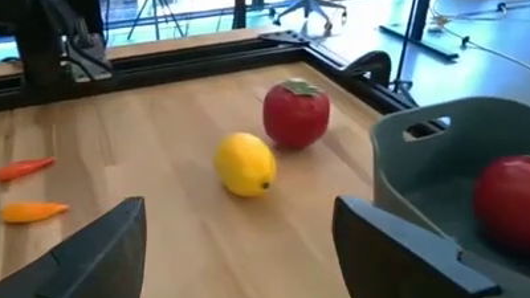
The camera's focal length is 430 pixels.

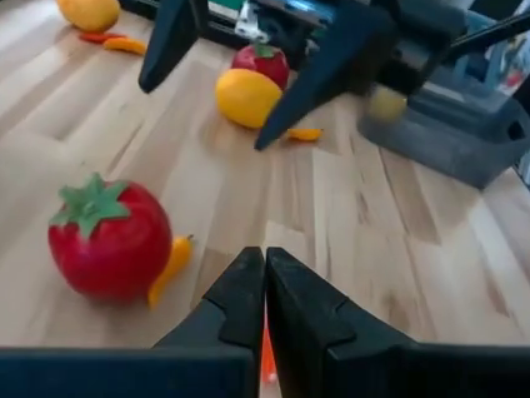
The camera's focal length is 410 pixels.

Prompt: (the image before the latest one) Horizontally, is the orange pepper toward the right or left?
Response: Left

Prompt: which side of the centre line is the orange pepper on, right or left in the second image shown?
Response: Left

